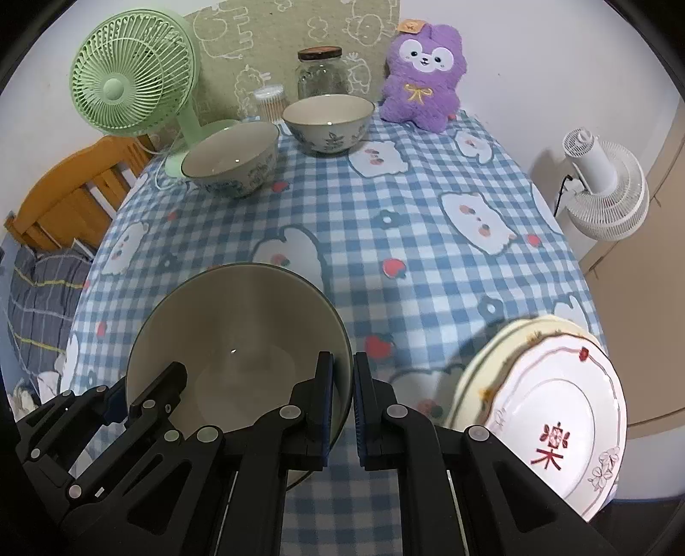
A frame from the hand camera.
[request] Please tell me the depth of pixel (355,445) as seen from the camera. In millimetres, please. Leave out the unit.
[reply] 176
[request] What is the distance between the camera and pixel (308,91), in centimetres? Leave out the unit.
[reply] 33.3
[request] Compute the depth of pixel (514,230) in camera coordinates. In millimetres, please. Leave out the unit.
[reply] 265
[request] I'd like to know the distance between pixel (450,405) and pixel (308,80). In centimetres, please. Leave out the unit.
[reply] 46.6
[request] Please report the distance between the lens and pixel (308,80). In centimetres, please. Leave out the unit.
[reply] 31.4
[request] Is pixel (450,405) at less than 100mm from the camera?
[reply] no
